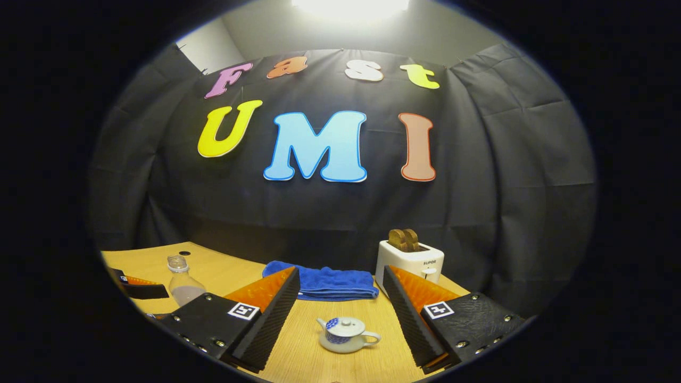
- Estimate how far the surface at [350, 289] lies from the surface at [254, 274] in the physical scene. Roughly is fine.
- 31 cm.
- Estimate how far the surface at [398, 238] lies from the surface at [388, 299] in the physical scene. Roughly is fine.
- 20 cm.
- Estimate how far the surface at [442, 123] lies from the surface at [431, 112] in the physical scene. Roughly is fine.
- 8 cm.
- Give me the range from the camera to the surface at [388, 299]. Roughly is fine.
- 37 cm.
- Could you estimate how far the surface at [403, 238] is from the camera? Roughly is fine.
- 41 cm.
- How far from the camera would you say the surface at [350, 289] is? Roughly is fine.
- 38 cm.
- What distance is the surface at [398, 238] from the camera at? Roughly is fine.
- 42 cm.
- depth of the surface at [442, 123]
Roughly is fine.
- 61 cm.
